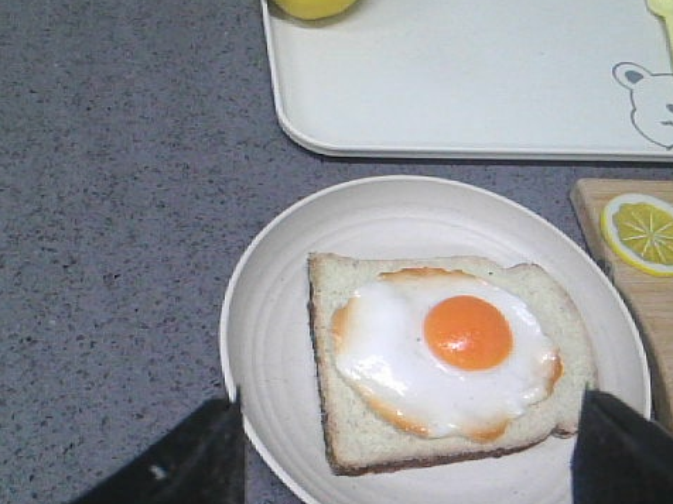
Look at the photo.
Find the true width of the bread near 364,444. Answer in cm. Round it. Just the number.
13
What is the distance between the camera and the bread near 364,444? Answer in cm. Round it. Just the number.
29
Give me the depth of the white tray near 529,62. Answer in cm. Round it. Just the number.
51
